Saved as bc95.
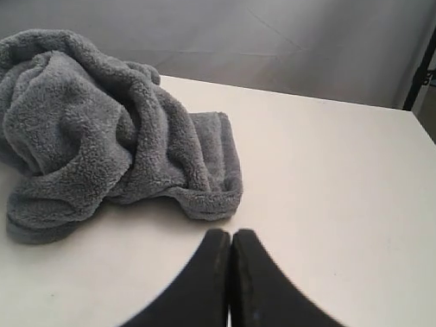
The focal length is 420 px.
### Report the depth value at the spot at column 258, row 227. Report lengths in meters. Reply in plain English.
I'd say 0.408 m.

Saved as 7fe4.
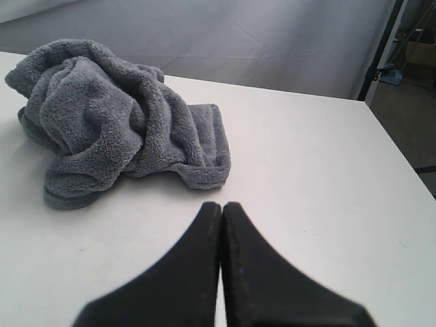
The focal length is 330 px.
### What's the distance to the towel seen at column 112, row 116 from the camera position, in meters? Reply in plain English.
Estimated at 0.344 m.

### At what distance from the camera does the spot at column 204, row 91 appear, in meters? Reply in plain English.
Maybe 0.645 m.

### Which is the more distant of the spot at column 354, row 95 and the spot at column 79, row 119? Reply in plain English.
The spot at column 354, row 95 sits farther back.

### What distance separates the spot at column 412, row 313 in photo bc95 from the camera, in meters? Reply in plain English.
Close to 0.347 m.

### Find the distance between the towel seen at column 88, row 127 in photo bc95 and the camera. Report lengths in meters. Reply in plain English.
The camera is 0.345 m from the towel seen at column 88, row 127 in photo bc95.

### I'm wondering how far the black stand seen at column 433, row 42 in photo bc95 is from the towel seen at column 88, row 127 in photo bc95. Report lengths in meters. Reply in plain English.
My estimate is 0.940 m.

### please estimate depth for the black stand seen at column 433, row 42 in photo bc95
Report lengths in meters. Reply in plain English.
About 1.007 m.

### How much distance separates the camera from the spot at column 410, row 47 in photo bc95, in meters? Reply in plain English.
Its depth is about 1.040 m.

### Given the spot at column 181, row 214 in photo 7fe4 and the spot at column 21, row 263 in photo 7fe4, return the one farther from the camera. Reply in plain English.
The spot at column 181, row 214 in photo 7fe4 is farther.

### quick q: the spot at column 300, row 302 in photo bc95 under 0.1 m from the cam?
yes

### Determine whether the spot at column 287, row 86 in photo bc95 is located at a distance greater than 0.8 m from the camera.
yes

